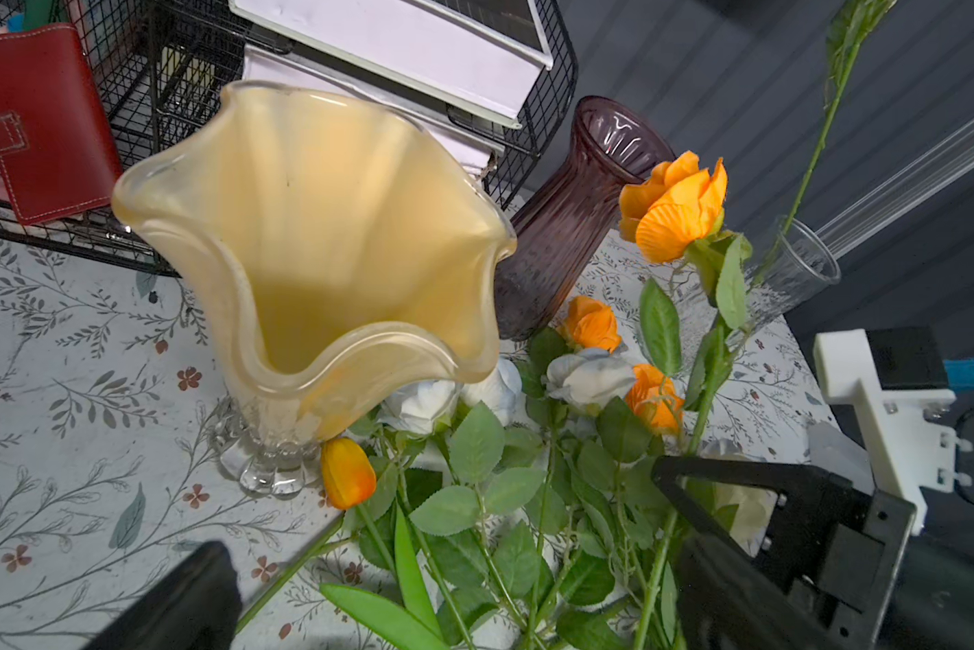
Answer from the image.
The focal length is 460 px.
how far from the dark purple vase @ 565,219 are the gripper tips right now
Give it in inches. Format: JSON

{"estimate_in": 12.8}

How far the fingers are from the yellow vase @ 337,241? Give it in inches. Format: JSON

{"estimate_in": 7.3}

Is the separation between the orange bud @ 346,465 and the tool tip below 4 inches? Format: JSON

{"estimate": false}

